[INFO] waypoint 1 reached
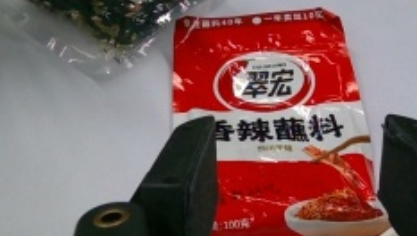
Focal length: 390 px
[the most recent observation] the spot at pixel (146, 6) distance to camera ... 39.4 centimeters
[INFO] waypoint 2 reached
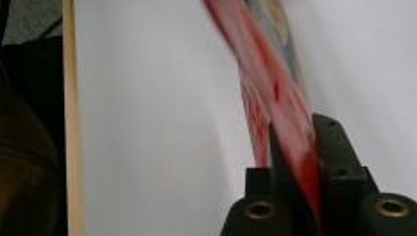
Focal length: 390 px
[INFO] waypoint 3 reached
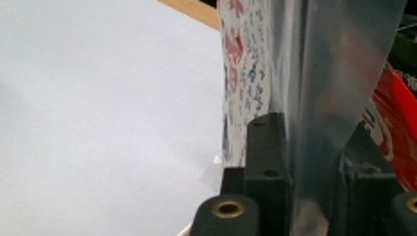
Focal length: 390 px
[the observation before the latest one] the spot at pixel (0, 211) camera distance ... 30.7 centimeters
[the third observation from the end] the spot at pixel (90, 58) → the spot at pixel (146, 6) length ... 7.5 centimeters
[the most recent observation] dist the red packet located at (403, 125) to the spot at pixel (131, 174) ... 29.2 centimeters
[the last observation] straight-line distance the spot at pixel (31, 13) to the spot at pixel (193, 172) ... 36.6 centimeters
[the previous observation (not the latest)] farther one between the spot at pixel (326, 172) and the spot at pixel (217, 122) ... the spot at pixel (217, 122)
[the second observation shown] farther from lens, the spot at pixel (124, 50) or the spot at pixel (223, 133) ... the spot at pixel (124, 50)
